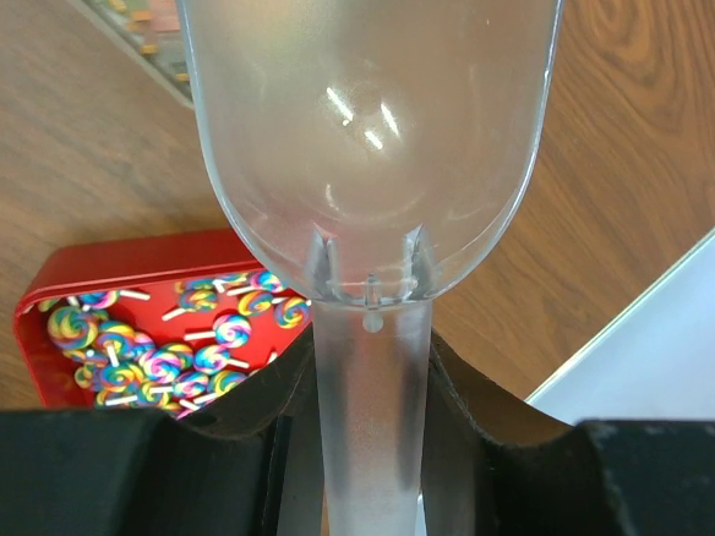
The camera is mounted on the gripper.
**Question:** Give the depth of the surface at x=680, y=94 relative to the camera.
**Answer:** 367 mm

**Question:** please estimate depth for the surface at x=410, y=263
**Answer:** 91 mm

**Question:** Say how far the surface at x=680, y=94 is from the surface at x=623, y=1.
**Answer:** 97 mm

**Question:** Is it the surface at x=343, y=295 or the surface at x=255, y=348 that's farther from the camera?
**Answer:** the surface at x=255, y=348

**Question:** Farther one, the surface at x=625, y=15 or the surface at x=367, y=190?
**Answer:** the surface at x=625, y=15

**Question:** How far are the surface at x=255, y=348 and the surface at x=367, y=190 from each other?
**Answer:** 291 mm

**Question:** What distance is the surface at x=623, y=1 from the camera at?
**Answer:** 321 mm

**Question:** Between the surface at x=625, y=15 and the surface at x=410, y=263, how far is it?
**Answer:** 341 mm

